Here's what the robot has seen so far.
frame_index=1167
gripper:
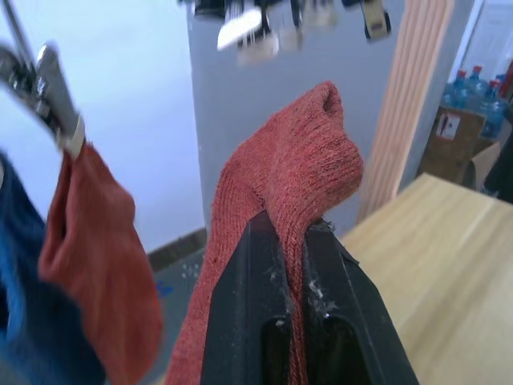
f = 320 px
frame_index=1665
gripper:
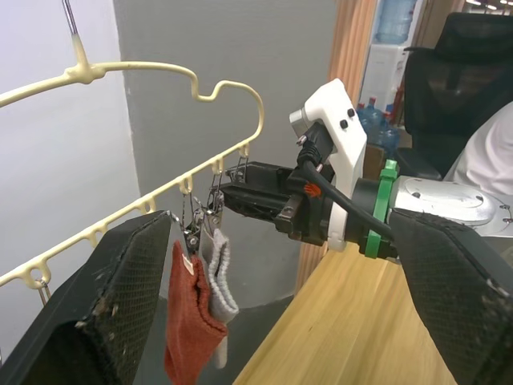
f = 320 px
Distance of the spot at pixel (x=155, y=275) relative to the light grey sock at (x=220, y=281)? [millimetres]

113mm

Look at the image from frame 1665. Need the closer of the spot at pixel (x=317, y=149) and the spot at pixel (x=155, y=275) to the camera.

the spot at pixel (x=155, y=275)

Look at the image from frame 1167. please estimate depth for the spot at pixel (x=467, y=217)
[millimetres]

412mm

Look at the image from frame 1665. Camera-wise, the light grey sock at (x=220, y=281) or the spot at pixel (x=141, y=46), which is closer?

the light grey sock at (x=220, y=281)

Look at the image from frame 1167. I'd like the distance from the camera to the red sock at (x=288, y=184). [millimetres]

82mm

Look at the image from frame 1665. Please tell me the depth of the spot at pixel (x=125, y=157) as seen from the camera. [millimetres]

990mm

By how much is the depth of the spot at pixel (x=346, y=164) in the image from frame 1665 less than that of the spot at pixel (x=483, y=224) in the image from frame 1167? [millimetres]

207mm

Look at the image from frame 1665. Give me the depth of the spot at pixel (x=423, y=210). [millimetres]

202mm

